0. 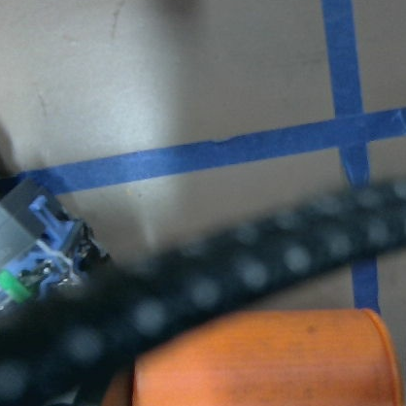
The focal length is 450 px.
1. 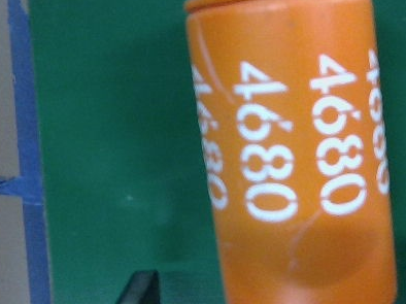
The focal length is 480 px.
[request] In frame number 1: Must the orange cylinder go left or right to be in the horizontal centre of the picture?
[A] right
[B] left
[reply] [B]
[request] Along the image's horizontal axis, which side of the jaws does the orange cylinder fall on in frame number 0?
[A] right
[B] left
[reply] [A]
